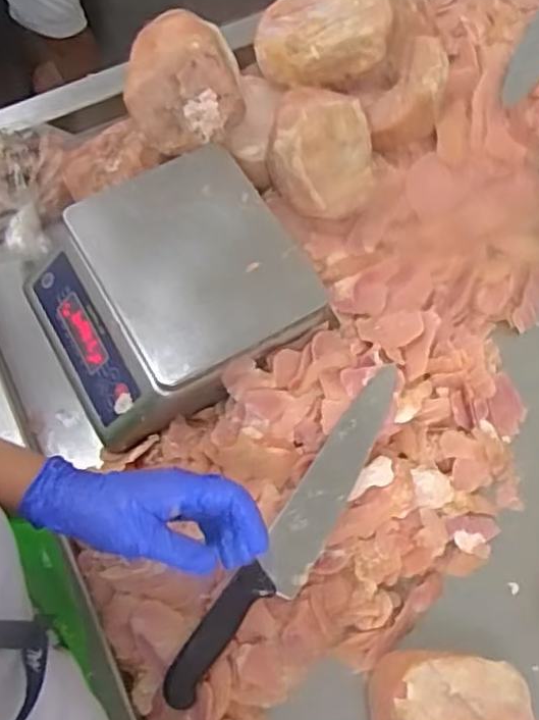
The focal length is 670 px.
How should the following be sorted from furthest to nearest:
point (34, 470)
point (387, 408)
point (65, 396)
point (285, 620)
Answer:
point (65, 396) > point (387, 408) > point (285, 620) > point (34, 470)

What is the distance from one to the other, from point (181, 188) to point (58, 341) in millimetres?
205

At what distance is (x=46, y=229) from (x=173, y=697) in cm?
52.9

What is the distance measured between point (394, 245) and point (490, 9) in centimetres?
31.5

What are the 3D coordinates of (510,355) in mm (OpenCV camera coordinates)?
(272, -5, 762)

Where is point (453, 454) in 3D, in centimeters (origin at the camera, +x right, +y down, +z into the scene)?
(18.7, 9.6, 68.4)

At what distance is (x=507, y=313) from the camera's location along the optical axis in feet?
2.519

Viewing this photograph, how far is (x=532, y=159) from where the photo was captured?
2.665 ft

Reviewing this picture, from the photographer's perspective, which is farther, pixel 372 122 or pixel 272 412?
pixel 372 122

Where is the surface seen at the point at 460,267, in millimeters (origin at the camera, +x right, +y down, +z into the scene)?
(221, -107, 791)

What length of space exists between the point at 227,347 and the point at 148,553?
0.239 meters

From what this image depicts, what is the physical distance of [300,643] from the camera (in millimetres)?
623

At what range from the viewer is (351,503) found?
65.6 centimetres

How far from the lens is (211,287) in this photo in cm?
64.7

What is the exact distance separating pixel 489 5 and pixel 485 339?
42.6cm

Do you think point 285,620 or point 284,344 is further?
point 284,344

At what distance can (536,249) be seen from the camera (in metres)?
0.804

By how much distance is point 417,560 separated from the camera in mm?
645

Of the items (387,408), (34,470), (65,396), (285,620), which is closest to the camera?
(34,470)

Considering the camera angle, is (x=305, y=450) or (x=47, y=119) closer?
(x=305, y=450)

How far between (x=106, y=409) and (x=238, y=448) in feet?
0.454

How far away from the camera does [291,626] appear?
1.985 feet

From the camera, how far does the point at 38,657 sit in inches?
13.80
